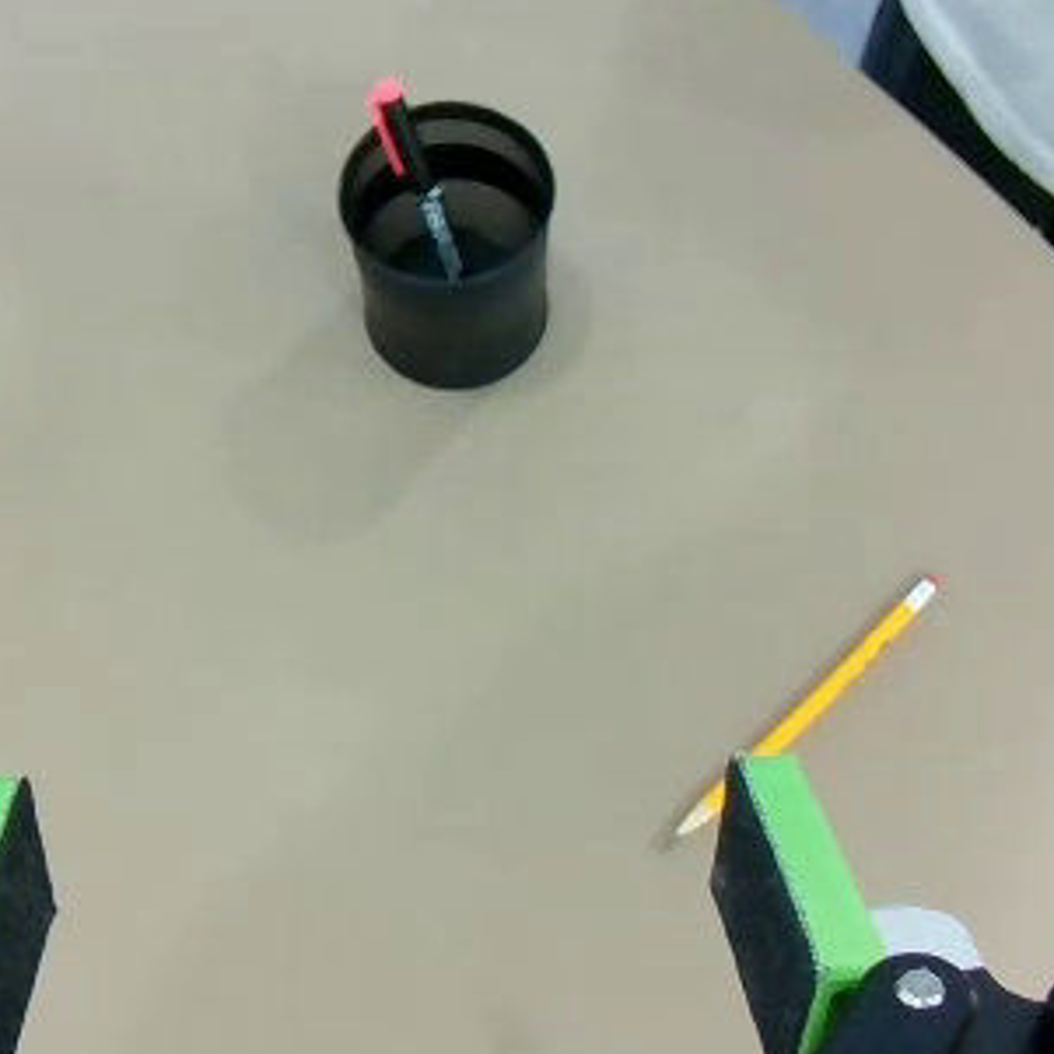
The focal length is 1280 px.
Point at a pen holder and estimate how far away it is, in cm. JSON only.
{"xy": [449, 334], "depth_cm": 50.9}
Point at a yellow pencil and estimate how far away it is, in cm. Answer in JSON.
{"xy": [908, 607], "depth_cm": 48.8}
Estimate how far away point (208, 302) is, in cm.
58.0
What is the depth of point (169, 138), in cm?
61.7
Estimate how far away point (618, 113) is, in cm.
59.5
